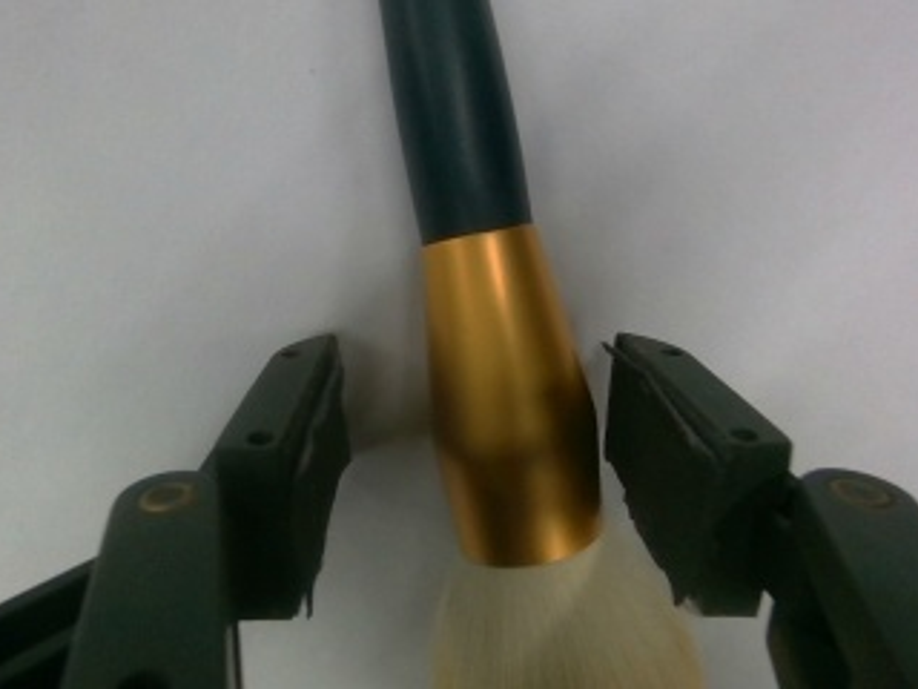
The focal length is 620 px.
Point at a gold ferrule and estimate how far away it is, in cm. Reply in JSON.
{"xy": [514, 423], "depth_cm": 8.5}
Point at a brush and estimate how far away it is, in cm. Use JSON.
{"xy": [557, 615], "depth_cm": 7.4}
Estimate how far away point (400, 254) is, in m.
0.104
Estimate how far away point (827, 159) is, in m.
0.109
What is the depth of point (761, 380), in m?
0.115
